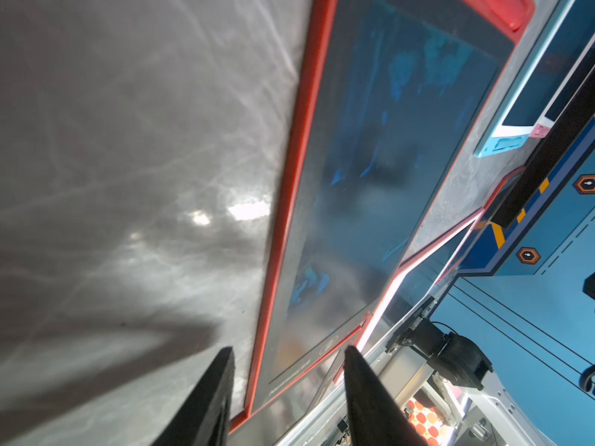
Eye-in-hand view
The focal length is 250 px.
1. In end-effector terms, how much left/right and up/down until the tool tip points at the red strip at (318, 30)? Roughly is fine. Say it as you would aloud.
One centimetre to the right, then ten centimetres up
2. what is distance of the red strip at (318, 30) to the camera
Roughly is fine. Say it as you would aloud.
Six centimetres
